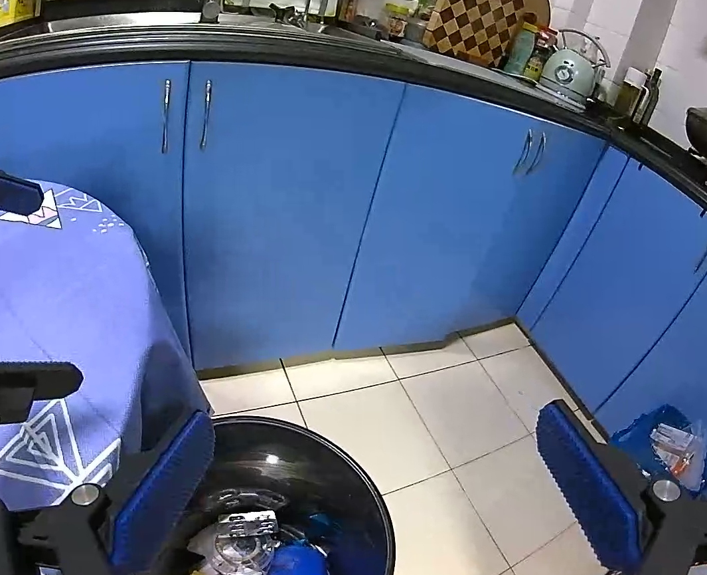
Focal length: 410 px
Query: Depth estimate for the spot at (520,294), please. Report lengths in centimetres. Roughly is fine. Say it as you would aloud.
Result: One hundred thirty-one centimetres.
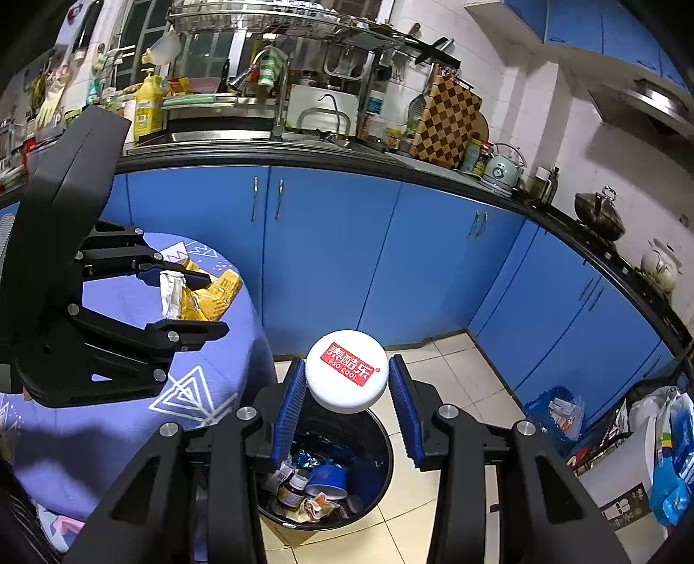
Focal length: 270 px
Query: Depth estimate for the small brown bottle at (291,493), please. Report lengths in centimetres. Roughly is fine. Say it as you would aloud.
Result: Thirty-nine centimetres.
